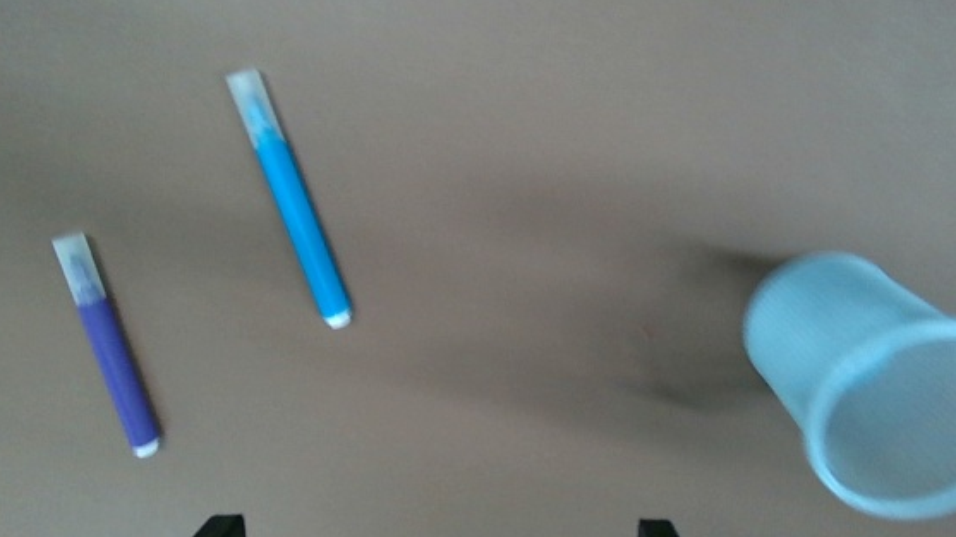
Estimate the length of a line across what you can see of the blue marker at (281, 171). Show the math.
Actual size ≈ 13.5 cm
Endpoints: (241, 71), (343, 326)
Size in pixels = sqrt((343 - 241)^2 + (326 - 71)^2) = 275 px
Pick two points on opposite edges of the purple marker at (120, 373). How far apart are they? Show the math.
Actual size ≈ 13.4 cm
Endpoints: (68, 235), (151, 455)
Size in pixels = sqrt((151 - 68)^2 + (455 - 235)^2) = 235 px
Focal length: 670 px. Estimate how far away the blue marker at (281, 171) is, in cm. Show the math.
Depth = focal length * actual size / size in pixels = 670 * 13.5 / 275 = 32.9 cm
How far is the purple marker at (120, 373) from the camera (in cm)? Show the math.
Depth = focal length * actual size / size in pixels = 670 * 13.4 / 235 = 38.2 cm
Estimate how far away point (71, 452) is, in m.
0.40
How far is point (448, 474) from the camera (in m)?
0.40
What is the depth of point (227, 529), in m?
0.14
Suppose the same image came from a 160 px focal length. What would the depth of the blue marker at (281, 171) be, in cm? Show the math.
Depth = focal length * actual size / size in pixels = 160 * 13.5 / 275 = 7.9 cm
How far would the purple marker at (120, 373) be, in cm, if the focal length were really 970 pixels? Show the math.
Depth = focal length * actual size / size in pixels = 970 * 13.4 / 235 = 55.3 cm
